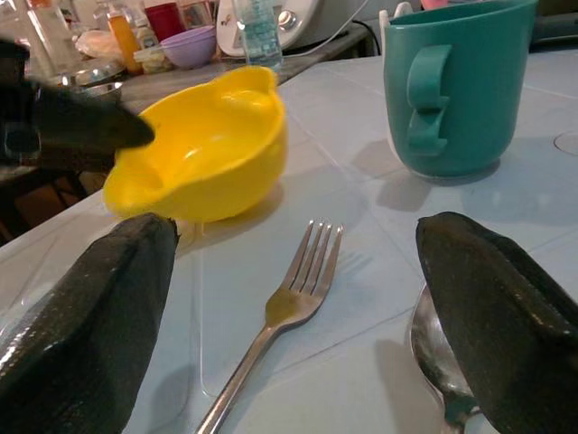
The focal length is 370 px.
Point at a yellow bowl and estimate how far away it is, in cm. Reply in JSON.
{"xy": [213, 160], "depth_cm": 28.0}
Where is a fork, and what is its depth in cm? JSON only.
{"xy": [302, 291], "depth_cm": 16.7}
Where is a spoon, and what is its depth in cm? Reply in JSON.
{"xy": [432, 352], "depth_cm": 11.7}
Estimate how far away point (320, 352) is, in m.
0.143
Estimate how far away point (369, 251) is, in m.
0.189
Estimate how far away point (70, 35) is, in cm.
119.3
